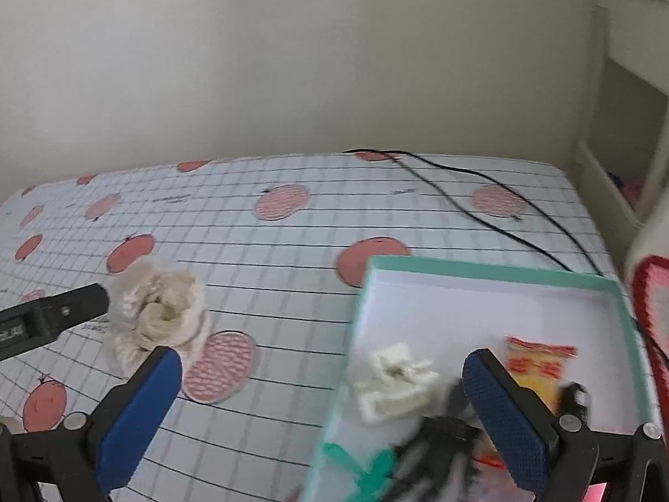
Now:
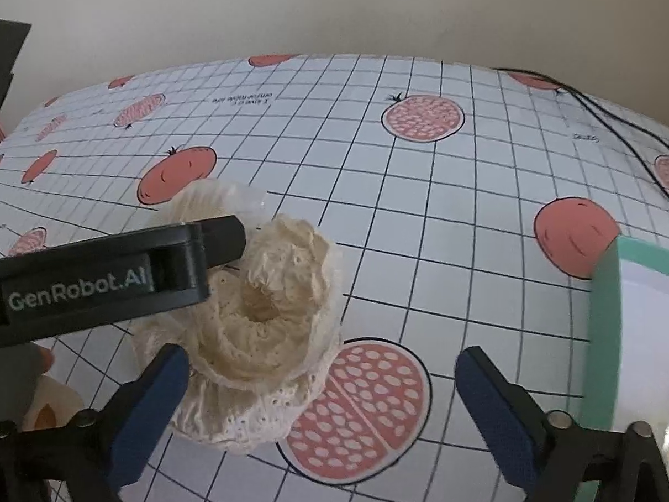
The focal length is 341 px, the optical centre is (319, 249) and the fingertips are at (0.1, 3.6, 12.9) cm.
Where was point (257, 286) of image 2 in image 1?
[166, 304]
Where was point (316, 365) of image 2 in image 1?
[191, 340]
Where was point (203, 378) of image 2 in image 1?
[142, 353]
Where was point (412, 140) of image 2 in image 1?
[269, 220]
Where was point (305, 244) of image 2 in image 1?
[186, 281]
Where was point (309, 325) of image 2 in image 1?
[182, 317]
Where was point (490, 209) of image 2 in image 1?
[309, 255]
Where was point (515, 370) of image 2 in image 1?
[305, 342]
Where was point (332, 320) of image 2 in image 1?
[195, 316]
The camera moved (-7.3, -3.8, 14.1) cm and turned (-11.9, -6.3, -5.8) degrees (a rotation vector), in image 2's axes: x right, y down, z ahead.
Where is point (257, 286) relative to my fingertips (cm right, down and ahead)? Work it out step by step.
Same point in image 1: (166, 304)
Lens distortion: significant, but it mostly cancels in the depth
With the camera's turn undone = (166, 304) rotated by (11.9, 6.3, 5.8) degrees = (209, 219)
Shift in y = 219 − 286 = -67 px
Pixels from centre = 219 − 249 = -30 px
Depth = (focal length × move down − pixels from centre × move ahead) ÷ shift = (341 × (-3.8) − (-30) × 14.1) ÷ (-67) = (-1295.8 − (-423)) ÷ (-67) = -872.8 ÷ (-67) = 13.0 cm
Right of the camera = (x − centre x) × depth ÷ focal length = (257 − 319) × 13.0 ÷ 341 = -2.4 cm
Down from the camera = (y − centre y) × depth ÷ focal length = (286 − 249) × 13.0 ÷ 341 = 1.4 cm
Offset = (right, down, depth) − fingertips = (-2.4, 1.4, 13.0) − (0.1, 3.6, 12.9) = (-2.5, -2.2, 0.1) cm
If I closed now, would that point be between the fingertips? no
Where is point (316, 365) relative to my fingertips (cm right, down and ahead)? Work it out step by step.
Same point in image 1: (191, 340)
Lens distortion: small
With the camera's turn undone = (191, 340) rotated by (11.9, 6.3, 5.8) degrees = (231, 255)
Shift in y = 255 − 365 = -110 px
Pixels from centre = 255 − 249 = 6 px
Depth = (focal length × move down − pixels from centre × move ahead) ÷ shift = (341 × (-3.8) − 6 × 14.1) ÷ (-110) = (-1295.8 − 84.6) ÷ (-110) = -1380.4 ÷ (-110) = 12.5 cm
Right of the camera = (x − centre x) × depth ÷ focal length = (316 − 319) × 12.5 ÷ 341 = -0.1 cm
Down from the camera = (y − centre y) × depth ÷ focal length = (365 − 249) × 12.5 ÷ 341 = 4.3 cm
Offset = (right, down, depth) − fingertips = (-0.1, 4.3, 12.5) − (0.1, 3.6, 12.9) = (-0.2, 0.7, -0.4) cm
If I closed now, would that point be between the fingertips? yes
